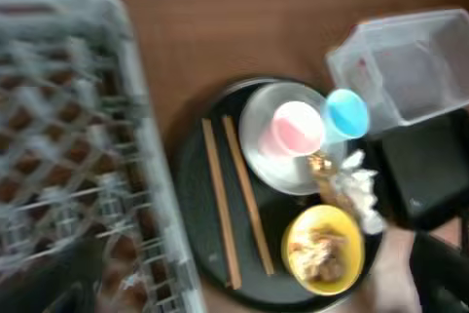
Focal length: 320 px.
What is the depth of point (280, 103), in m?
0.532
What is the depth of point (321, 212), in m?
0.466
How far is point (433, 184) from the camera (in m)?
0.619
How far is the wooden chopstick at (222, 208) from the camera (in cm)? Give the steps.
Real span: about 24.2 cm
Edges: (206, 119), (237, 288)
Span in the image = sqrt((237 - 206)^2 + (288 - 119)^2) = 172 px
Distance = focal length * real span / span in the image = 320 * 24.2 / 172 = 45.0 cm
